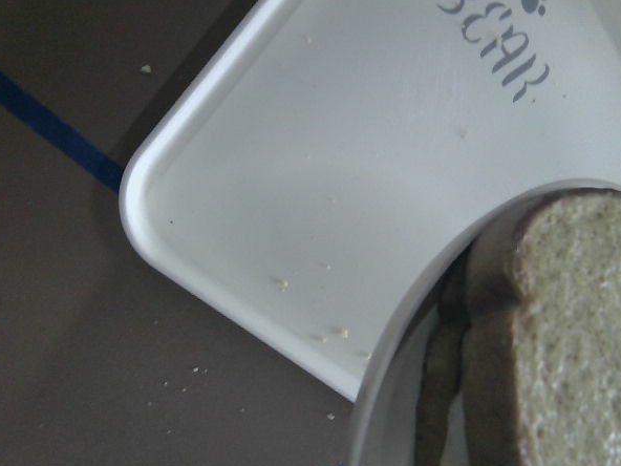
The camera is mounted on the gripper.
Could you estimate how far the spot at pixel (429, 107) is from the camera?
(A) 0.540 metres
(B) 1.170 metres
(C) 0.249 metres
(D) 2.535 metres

(C)

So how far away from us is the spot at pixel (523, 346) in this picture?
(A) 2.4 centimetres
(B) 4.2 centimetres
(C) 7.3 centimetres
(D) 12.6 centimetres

(D)

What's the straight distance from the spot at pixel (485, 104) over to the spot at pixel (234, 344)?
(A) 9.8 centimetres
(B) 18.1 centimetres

(B)

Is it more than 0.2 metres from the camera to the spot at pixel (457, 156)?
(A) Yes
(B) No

(A)

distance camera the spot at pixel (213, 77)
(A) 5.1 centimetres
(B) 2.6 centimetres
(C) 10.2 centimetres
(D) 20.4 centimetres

(D)

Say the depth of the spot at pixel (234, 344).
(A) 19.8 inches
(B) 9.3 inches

(B)

